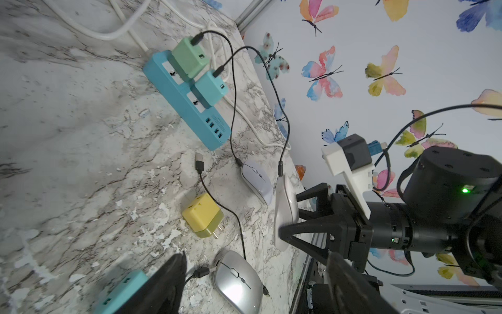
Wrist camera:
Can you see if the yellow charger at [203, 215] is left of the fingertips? Yes.
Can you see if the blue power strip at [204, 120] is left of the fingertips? Yes.
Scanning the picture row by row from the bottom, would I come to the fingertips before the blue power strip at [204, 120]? Yes.
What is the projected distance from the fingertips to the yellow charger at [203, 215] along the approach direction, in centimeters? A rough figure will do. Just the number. 12
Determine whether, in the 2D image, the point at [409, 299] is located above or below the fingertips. Below.
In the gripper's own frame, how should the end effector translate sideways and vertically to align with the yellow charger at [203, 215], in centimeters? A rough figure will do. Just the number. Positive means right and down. [-7, 8]
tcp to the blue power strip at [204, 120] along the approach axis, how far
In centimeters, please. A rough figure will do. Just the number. 23
